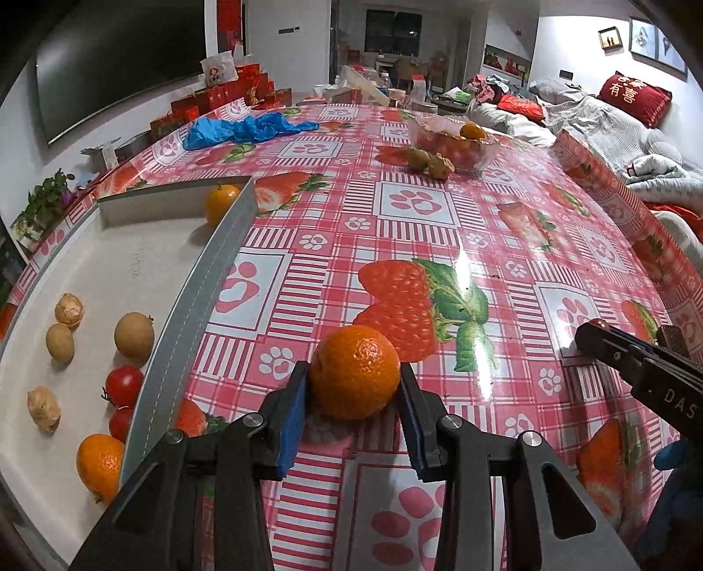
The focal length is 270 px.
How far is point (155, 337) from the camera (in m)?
0.13
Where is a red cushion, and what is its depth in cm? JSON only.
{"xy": [511, 103], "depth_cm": 153.3}
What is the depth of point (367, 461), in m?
0.10
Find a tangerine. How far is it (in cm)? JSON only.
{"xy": [355, 365], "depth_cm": 9.4}
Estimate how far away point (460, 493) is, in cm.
4.8
